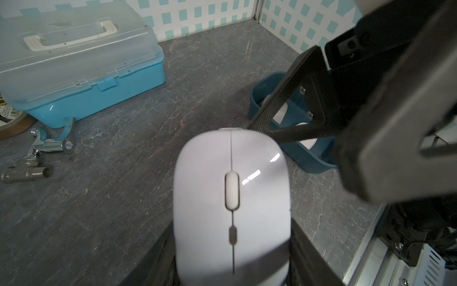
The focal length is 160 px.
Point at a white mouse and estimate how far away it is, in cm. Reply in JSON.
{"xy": [232, 190], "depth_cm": 6.8}
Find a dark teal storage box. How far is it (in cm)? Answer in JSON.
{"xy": [315, 160], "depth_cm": 30.2}
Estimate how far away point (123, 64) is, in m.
0.322
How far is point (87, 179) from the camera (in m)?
0.284
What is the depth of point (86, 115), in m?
0.340
